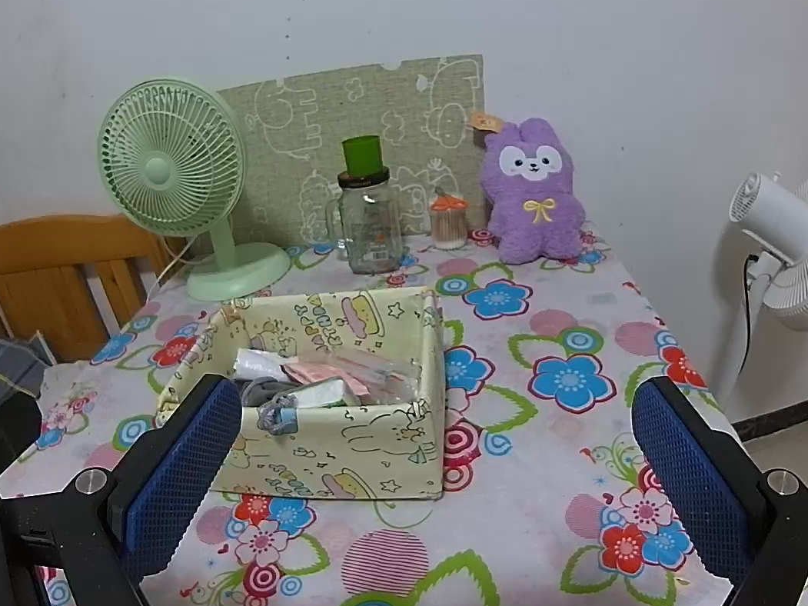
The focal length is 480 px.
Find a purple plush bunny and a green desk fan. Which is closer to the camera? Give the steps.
Purple plush bunny: pixel (526, 171), depth ≈ 64.9 cm
Green desk fan: pixel (167, 139), depth ≈ 50.2 cm
Comparison: 50.2 < 64.9
Answer: green desk fan
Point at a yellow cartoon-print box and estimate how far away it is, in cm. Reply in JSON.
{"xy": [372, 451], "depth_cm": 28.1}
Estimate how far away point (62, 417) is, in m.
0.387
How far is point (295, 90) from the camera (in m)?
0.703
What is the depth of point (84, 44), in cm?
64.2
